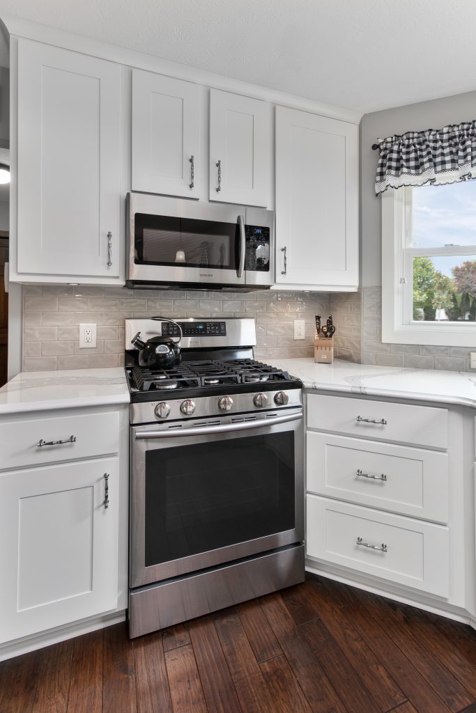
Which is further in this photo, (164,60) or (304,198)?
(304,198)

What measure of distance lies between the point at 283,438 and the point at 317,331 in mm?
840

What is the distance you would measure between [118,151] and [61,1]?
1.74 ft

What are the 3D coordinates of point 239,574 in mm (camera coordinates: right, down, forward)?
(6, 941, 1698)

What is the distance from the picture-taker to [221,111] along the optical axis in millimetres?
1986

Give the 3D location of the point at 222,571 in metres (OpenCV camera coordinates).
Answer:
(-0.06, 0.91, 1.67)

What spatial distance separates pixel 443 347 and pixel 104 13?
2.22 m

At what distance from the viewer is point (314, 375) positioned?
6.50 feet

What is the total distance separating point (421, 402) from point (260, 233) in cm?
113

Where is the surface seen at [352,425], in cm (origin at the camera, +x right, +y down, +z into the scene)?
(51, 31, 175)

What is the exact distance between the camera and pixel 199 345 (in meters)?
2.20

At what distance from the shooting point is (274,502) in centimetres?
178

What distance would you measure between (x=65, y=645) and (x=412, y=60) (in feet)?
9.58

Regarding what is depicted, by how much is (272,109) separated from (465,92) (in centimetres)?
103

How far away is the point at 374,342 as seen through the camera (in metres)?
2.39

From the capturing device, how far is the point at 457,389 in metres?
1.66

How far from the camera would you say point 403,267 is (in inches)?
91.9

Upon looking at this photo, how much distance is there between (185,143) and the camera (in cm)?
191

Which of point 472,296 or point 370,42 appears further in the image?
point 472,296

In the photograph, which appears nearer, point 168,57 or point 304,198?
point 168,57

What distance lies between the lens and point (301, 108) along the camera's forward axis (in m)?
2.18
